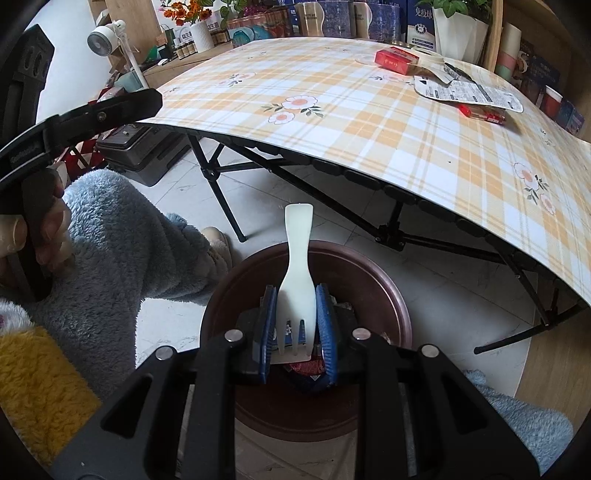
Prompt: How far into the scene is point 436,322, counting from the camera?
Response: 20.2 inches

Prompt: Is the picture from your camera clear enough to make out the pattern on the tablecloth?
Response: Yes, the image is sharp enough to show the tablecloth's checks and flowers.

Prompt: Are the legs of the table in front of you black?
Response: Yes, the table has black legs.

Prompt: How far apart, point to point, are point 338,58 and the dark red trash bin @ 392,292?
Response: 16.0 inches

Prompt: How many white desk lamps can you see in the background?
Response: One

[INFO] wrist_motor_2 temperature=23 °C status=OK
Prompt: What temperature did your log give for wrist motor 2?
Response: 23 °C

